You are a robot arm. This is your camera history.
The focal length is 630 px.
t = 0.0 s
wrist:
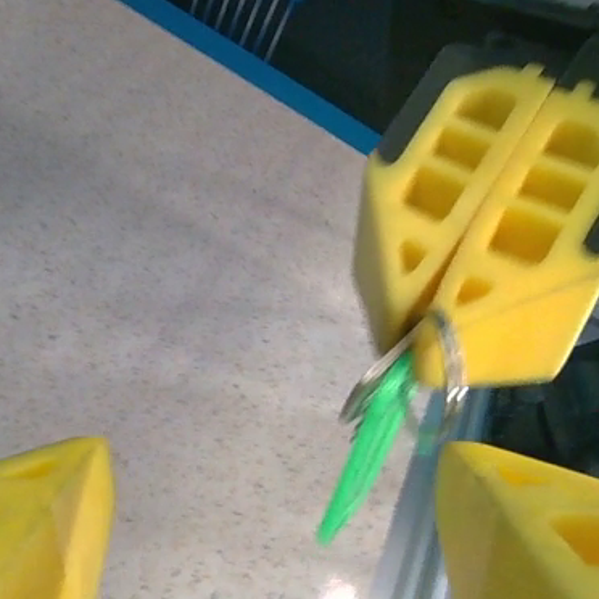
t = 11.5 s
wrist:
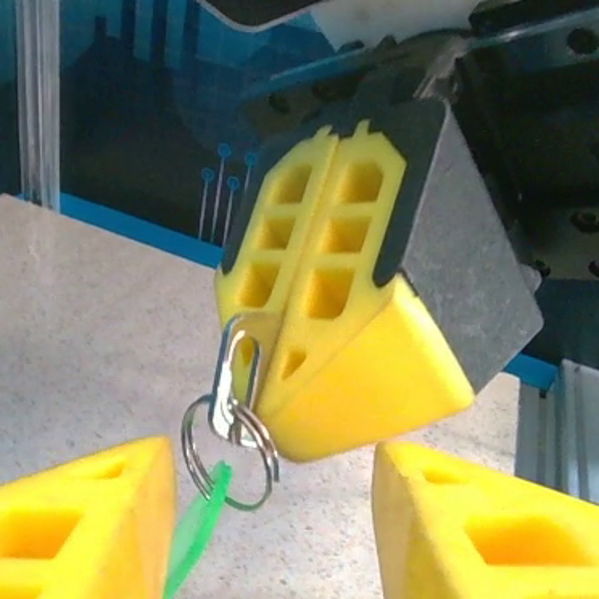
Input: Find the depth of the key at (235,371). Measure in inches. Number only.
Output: 4.8
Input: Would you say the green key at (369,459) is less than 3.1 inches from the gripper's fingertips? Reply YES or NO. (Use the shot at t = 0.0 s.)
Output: YES
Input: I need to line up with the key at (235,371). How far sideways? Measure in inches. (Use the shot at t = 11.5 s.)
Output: left by 0.3
